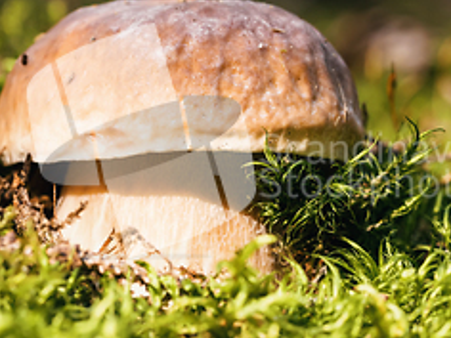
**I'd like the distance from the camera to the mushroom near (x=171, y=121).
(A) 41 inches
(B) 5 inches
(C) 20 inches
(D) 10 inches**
B

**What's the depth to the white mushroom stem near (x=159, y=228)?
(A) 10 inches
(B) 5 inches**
B

